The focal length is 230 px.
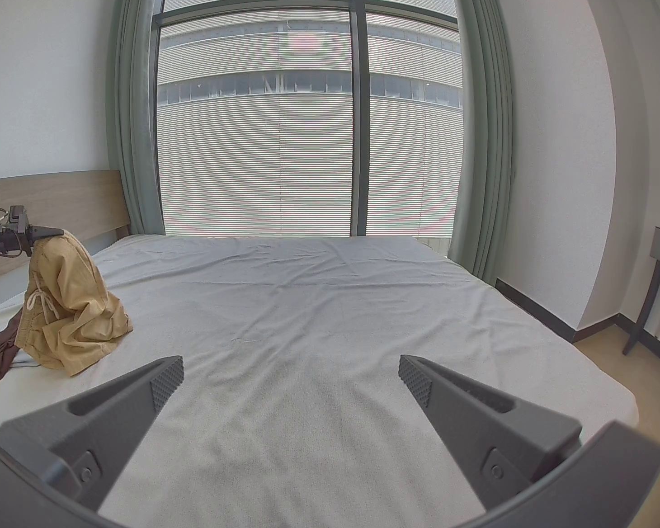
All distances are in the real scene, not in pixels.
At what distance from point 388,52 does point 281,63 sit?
0.71 metres

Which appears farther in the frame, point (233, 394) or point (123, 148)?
point (123, 148)

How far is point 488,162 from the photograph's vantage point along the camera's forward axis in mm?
1352

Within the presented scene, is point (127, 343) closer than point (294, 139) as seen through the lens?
Yes

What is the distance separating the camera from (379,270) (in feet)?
3.24

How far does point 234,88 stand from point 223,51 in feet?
0.99

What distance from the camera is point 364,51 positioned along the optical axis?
3.683ft

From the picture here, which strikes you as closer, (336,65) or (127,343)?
(127,343)

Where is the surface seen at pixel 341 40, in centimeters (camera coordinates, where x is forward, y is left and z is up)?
(117.7, -14.0, 148.4)

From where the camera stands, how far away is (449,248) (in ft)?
5.26

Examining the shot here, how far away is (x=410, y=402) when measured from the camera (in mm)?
394

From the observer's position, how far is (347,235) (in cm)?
164.6

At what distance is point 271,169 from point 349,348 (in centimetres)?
125.6

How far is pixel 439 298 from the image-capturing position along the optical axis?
2.537ft

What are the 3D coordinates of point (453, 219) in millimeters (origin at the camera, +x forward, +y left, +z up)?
(1554, -871, 289)

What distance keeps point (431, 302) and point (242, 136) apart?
1.40 m

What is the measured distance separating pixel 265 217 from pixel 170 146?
842 millimetres

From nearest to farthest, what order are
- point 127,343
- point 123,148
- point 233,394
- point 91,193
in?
point 233,394 → point 127,343 → point 91,193 → point 123,148

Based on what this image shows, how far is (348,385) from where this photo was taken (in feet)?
1.42

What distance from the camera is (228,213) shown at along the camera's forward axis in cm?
144.5

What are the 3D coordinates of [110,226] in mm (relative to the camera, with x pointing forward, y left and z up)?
(1053, 1359, 206)

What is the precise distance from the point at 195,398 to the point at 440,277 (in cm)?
92.1

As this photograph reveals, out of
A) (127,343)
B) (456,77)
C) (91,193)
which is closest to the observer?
(127,343)
